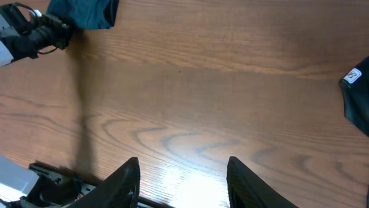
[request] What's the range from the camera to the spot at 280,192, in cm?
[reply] approximately 42.5 cm
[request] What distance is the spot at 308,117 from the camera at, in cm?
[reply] approximately 43.5 cm
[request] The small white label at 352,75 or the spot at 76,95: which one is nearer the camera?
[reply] the small white label at 352,75
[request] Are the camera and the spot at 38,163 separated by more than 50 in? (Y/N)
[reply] N
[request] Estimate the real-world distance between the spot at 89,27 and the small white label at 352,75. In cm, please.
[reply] approximately 75.9 cm
